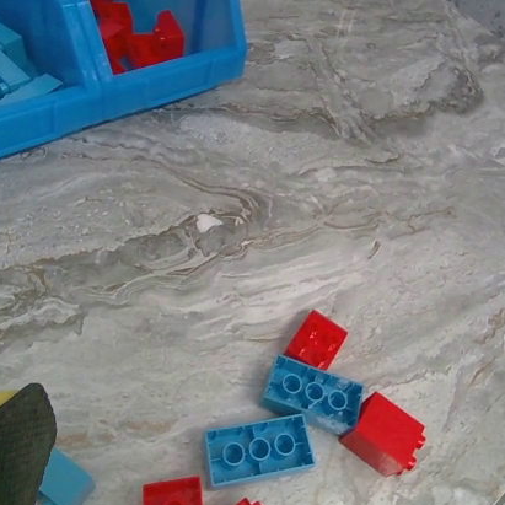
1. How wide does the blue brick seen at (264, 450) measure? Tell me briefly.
Something like 3.3 cm.
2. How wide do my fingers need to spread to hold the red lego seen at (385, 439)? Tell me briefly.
About 4.3 cm, judging by the image.
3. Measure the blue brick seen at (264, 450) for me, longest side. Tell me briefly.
Around 6.3 cm long.
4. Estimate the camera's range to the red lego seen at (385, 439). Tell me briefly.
Around 30.0 cm.
